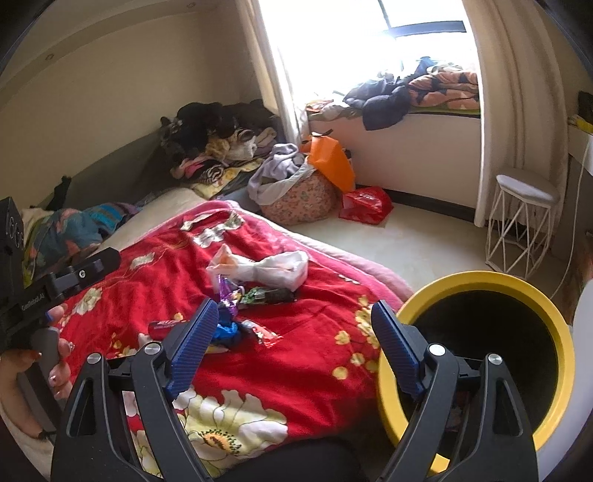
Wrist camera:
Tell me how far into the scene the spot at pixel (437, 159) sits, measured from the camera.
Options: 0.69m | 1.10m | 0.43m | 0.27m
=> 1.10m
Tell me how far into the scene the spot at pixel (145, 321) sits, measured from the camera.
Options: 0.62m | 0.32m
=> 0.32m
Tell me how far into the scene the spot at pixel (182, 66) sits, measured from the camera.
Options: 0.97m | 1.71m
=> 1.71m
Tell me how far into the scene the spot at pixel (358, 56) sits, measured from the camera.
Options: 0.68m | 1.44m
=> 1.44m
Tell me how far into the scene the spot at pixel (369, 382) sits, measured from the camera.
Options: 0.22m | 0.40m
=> 0.22m
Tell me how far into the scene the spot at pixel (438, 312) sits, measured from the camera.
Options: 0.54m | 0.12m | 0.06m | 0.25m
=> 0.25m
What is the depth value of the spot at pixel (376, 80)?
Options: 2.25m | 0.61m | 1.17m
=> 1.17m
